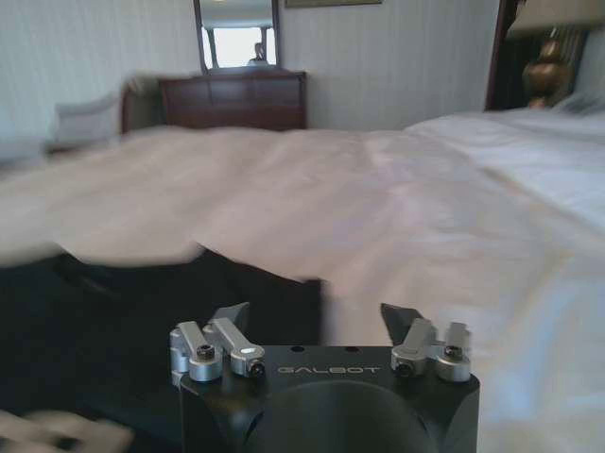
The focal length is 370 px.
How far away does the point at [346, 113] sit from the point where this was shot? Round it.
The depth is 11 ft.
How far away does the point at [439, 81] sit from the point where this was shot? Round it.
The depth is 10 ft.
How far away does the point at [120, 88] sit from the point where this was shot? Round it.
The depth is 9 ft.
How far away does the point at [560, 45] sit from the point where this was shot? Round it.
The depth is 6 ft.
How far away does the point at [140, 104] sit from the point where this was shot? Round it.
The depth is 9 ft.
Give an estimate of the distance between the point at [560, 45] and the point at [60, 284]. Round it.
Around 8 ft, point to point.
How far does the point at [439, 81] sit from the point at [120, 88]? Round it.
Estimated: 8 ft.
